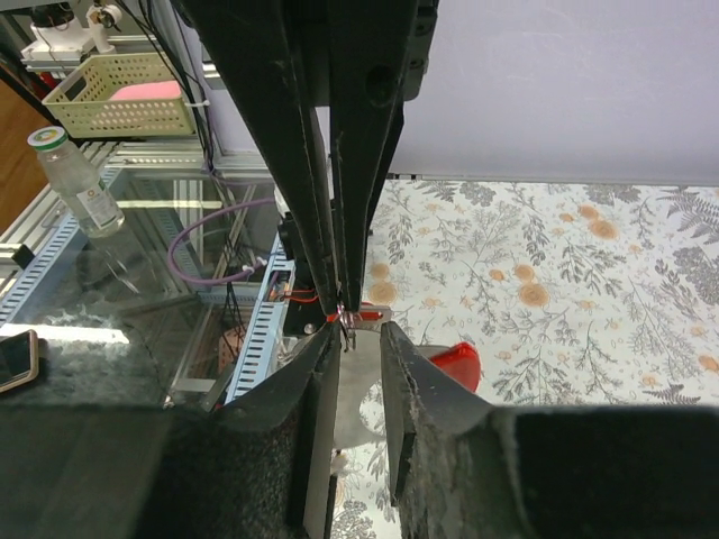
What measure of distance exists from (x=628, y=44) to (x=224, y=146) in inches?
26.90

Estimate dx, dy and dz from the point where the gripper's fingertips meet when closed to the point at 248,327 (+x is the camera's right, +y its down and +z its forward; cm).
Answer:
(-14.8, 5.0, 42.3)

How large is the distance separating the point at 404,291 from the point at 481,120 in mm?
348

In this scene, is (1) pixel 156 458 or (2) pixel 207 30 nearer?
(1) pixel 156 458

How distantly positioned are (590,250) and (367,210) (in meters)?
0.599

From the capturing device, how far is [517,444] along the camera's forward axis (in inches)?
1.27

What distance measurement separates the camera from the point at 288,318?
575mm

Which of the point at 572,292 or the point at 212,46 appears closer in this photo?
the point at 212,46

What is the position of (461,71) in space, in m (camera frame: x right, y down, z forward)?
(0.153, -0.319, 0.685)

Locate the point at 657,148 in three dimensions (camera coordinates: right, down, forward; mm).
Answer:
(506, -216, 747)

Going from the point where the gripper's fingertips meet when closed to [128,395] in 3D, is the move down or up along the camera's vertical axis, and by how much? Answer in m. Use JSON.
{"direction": "down", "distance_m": 0.125}

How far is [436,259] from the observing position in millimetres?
637

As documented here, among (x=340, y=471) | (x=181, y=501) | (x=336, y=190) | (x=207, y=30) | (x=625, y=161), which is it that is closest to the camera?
(x=181, y=501)

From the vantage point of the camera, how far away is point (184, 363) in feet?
1.790

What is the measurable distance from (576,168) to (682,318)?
0.344 meters

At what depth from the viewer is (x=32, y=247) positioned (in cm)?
69.4

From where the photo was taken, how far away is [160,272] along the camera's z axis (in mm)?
652

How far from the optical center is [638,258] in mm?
621

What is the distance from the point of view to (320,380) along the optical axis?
95mm

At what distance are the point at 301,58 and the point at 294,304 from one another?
1.623 ft

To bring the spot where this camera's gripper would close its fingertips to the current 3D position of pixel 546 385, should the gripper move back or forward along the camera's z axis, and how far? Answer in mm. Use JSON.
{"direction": "forward", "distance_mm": 353}

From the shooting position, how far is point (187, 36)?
0.669m

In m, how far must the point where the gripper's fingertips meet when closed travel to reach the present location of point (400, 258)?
0.496

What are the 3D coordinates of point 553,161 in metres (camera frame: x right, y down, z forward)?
(0.341, -0.204, 0.786)

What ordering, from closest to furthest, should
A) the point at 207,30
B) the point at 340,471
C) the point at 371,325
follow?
the point at 207,30, the point at 371,325, the point at 340,471

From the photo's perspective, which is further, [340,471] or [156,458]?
[340,471]

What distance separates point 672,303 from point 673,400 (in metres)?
0.145
